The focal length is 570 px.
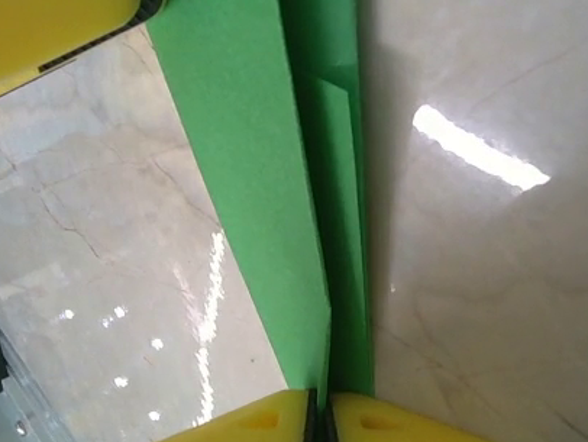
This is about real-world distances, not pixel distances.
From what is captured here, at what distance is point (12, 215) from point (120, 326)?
7.4 centimetres

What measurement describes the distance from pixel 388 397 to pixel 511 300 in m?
0.030

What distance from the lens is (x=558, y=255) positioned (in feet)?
0.181

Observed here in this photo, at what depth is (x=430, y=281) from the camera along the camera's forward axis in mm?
69

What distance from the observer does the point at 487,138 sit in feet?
0.184

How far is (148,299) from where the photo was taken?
0.456ft

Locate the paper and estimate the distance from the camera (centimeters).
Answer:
[291,189], 7.6 centimeters

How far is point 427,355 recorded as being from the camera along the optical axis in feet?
0.244

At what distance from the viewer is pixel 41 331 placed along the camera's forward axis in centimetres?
24.0

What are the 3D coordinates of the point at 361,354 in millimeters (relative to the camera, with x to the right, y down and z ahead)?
(10, 19, 82)

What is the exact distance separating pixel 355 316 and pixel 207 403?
7.1cm

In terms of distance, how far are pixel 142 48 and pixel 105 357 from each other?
12.0 cm

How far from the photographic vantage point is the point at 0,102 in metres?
0.166

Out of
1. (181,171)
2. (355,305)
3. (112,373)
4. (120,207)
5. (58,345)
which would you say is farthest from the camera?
(58,345)

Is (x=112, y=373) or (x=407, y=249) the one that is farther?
(x=112, y=373)

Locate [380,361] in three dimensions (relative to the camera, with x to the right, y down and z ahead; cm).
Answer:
(1.2, 2.0, 8.2)

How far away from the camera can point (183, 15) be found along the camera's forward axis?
0.077 metres

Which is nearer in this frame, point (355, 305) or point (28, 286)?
point (355, 305)
